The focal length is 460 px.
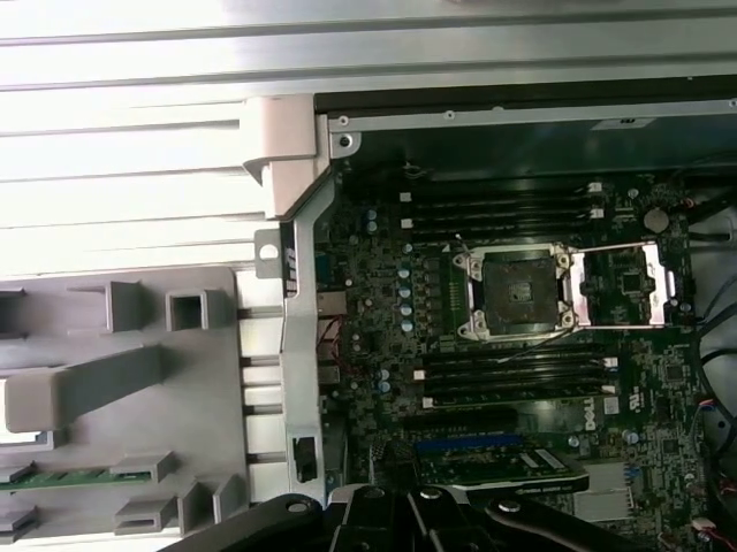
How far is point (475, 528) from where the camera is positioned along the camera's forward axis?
92 mm

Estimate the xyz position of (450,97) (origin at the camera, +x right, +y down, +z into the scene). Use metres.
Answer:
(0.039, -0.086, 0.212)

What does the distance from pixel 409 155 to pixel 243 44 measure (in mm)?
208

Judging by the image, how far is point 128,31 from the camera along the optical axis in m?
0.38

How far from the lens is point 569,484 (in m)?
0.29

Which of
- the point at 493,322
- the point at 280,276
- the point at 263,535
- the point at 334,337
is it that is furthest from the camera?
the point at 493,322

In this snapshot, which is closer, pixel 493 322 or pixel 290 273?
pixel 290 273

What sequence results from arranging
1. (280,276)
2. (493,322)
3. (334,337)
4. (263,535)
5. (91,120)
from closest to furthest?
(263,535) < (280,276) < (334,337) < (493,322) < (91,120)

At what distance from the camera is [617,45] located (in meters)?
0.39

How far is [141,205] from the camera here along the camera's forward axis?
37.8 cm

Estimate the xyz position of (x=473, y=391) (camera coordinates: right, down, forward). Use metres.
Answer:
(0.084, 0.086, 0.355)

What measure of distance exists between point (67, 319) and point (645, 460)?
18.85 inches

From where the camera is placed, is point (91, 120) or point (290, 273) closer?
point (290, 273)

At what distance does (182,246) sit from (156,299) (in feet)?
0.16

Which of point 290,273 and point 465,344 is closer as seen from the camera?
point 290,273

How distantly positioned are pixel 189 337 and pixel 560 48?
39.7cm

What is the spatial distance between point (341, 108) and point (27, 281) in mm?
319

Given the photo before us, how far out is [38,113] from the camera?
1.245ft

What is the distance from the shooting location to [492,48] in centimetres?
38.9

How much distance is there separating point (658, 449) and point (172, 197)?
44.5cm

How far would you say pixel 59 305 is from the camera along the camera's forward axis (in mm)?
368

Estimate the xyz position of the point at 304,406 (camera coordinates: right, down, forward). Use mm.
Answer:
(-28, 57, 206)

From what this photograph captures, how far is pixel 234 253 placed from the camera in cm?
37.8
